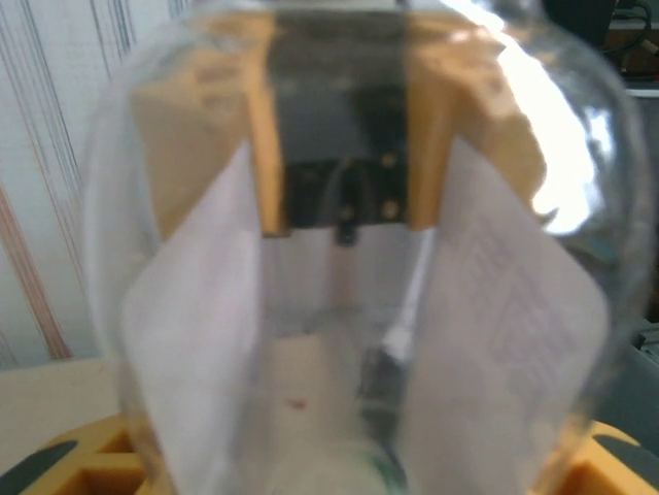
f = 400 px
1. How far is the point at column 82, row 23 from me, looking through this camera? [cm]
roughly 51.7 centimetres
2. For this photo, is the point at column 35, row 292 or the point at column 53, row 147 closer to the camera?
the point at column 53, row 147
3. Work out how far the point at column 93, row 310 is from the camera's viewpoint. [cm]
roughly 70.4 centimetres
